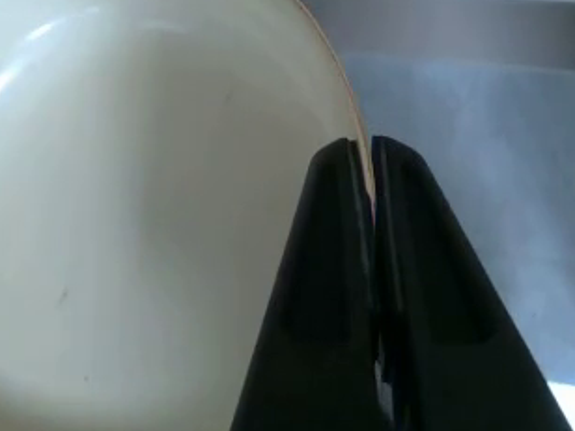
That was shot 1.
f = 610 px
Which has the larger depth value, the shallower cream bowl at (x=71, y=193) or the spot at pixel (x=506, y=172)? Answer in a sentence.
Between the spot at pixel (x=506, y=172) and the shallower cream bowl at (x=71, y=193), the one that lies farther from the camera is the spot at pixel (x=506, y=172).
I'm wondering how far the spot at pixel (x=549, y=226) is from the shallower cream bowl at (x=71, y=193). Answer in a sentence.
The shallower cream bowl at (x=71, y=193) and the spot at pixel (x=549, y=226) are 0.755 m apart.
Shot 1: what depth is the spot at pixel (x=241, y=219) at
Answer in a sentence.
In camera coordinates, the spot at pixel (x=241, y=219) has a depth of 0.156 m.
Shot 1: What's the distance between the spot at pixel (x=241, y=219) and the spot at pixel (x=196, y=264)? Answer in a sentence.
The 3D distance between the spot at pixel (x=241, y=219) and the spot at pixel (x=196, y=264) comes to 0.017 m.
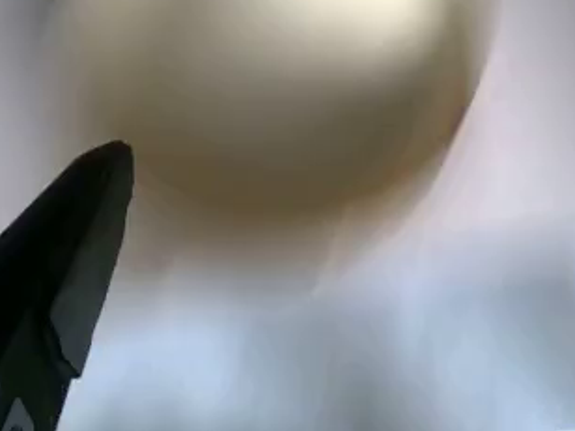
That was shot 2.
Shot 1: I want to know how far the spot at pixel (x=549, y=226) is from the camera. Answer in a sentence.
The distance from the camera to the spot at pixel (x=549, y=226) is 0.803 m.
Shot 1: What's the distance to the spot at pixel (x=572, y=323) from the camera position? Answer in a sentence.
Relative to the camera, the spot at pixel (x=572, y=323) sits at a depth of 0.804 m.
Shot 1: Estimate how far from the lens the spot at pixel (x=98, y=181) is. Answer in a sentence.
The depth of the spot at pixel (x=98, y=181) is 0.170 m.
